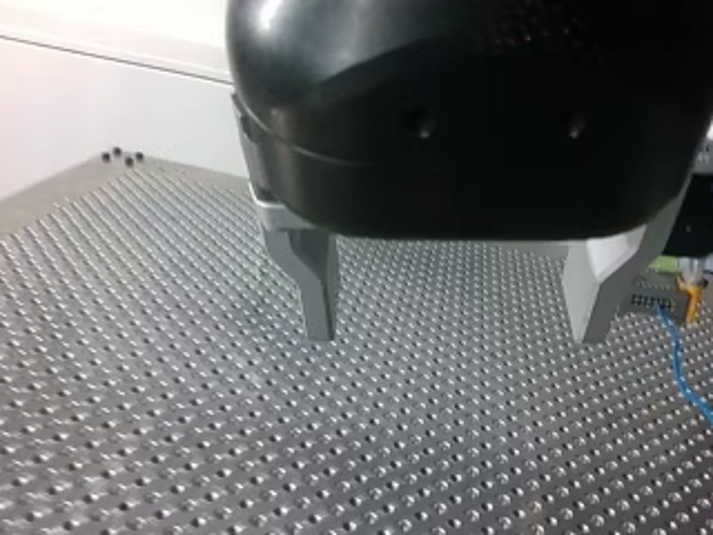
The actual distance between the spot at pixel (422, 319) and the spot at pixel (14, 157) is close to 1204 mm.
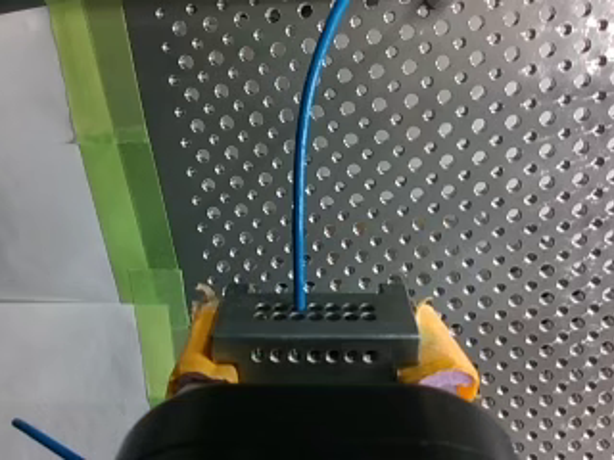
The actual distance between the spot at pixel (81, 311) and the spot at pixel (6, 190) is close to 103 mm.
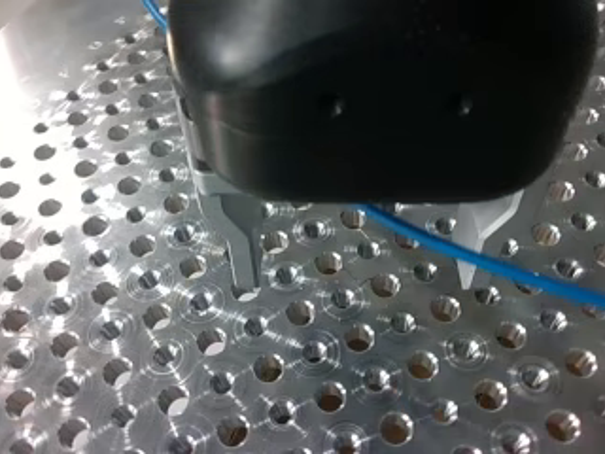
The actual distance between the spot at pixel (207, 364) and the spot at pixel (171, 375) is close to 11 mm.
